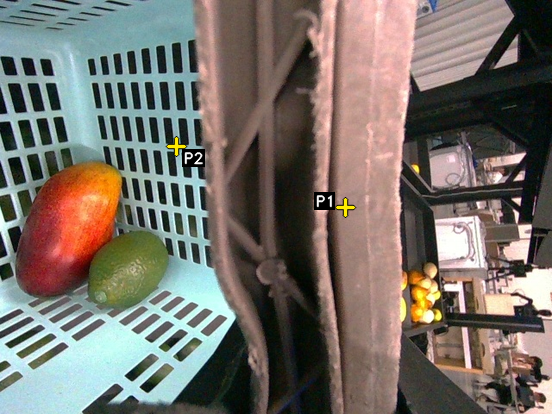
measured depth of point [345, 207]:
7.8 centimeters
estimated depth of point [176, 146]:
29.2 centimeters
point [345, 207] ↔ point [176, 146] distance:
24.3 centimeters
